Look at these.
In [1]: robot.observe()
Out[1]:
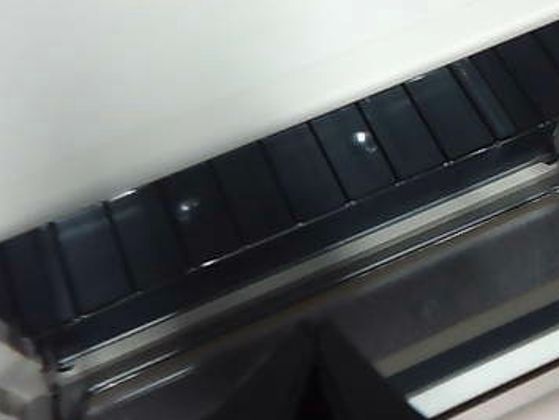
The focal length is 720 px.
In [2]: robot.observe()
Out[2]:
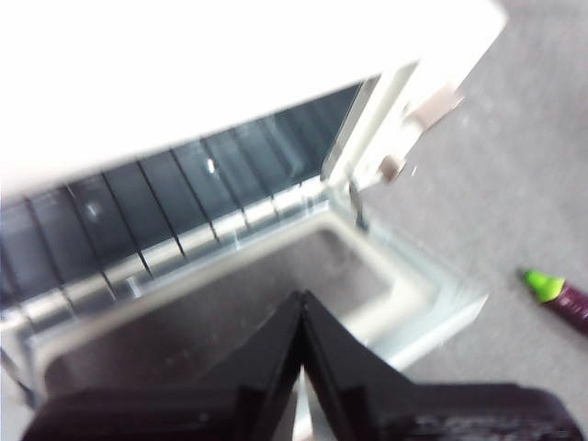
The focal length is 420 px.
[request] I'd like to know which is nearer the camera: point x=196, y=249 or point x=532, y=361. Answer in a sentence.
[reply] Point x=196, y=249 is the nearer one.
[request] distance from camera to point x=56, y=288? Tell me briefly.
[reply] Close to 29.3 centimetres.
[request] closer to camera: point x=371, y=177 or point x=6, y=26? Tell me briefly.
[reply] Point x=6, y=26, it seems.
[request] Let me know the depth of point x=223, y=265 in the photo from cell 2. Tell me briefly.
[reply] Maybe 36.6 centimetres.
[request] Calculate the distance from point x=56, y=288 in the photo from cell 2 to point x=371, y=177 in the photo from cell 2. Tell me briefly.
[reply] approx 26.0 centimetres
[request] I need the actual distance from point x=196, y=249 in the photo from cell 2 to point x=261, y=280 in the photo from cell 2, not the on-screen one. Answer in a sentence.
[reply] They're about 7.1 centimetres apart.
